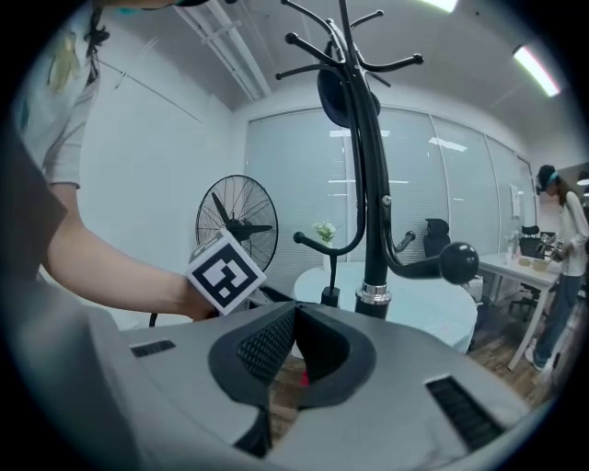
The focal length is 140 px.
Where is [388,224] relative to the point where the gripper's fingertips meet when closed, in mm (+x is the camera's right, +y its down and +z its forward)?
(118, -62, 41)

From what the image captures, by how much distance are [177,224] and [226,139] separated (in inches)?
46.71

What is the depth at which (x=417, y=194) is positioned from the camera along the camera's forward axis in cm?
103.3

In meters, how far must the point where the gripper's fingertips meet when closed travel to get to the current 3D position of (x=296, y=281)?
0.725

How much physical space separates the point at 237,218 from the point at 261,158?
0.816 metres

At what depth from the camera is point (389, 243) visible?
0.468ft

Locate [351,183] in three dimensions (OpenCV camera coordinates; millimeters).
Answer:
(508, -441, 1192)

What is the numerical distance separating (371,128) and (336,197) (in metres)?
1.124

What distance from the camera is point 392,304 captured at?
1.595 feet

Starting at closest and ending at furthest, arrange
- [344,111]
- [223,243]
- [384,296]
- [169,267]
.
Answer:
1. [223,243]
2. [384,296]
3. [344,111]
4. [169,267]

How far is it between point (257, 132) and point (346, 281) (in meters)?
1.751

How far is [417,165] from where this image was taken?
101.1 centimetres

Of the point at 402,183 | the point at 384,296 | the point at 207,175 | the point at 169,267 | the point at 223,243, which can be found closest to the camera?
the point at 223,243

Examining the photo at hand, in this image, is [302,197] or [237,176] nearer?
[237,176]

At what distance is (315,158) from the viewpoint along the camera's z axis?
126.0cm

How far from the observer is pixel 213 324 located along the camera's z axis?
2.54 inches

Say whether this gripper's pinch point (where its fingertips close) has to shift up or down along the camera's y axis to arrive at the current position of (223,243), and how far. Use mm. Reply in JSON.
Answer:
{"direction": "up", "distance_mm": 40}

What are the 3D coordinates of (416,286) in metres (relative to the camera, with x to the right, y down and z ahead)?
(0.669, 0.306, 0.598)

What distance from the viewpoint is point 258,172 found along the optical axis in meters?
1.411

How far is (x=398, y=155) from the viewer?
41.66 inches

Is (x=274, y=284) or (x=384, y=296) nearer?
(x=384, y=296)

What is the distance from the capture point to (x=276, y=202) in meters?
1.374

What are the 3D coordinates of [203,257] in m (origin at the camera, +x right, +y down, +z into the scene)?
(-0.096, 0.027, 0.129)

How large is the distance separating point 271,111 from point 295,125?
0.402 meters

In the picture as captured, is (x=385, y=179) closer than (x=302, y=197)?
Yes

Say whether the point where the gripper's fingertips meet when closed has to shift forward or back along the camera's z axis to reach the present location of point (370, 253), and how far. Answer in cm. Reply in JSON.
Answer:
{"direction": "forward", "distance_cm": 6.8}

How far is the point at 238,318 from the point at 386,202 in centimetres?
18.5
